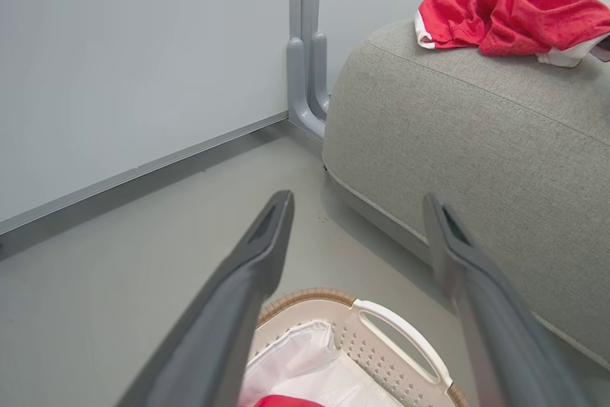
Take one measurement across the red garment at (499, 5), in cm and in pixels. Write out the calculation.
Actual size ≈ 20.6 cm
Edges: (418, 9), (600, 2)
Size in pixels = √((600 − 418)² + (9 − 2)²) = 182 px
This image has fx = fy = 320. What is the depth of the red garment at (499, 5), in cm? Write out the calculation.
Depth = focal length × actual size / size in pixels = 320 × 20.6 / 182 = 36.2 cm
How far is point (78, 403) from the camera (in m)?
0.370
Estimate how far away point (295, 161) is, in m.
0.755
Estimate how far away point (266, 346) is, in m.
0.355
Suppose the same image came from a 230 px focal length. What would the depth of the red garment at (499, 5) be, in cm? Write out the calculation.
Depth = focal length × actual size / size in pixels = 230 × 20.6 / 182 = 26.0 cm
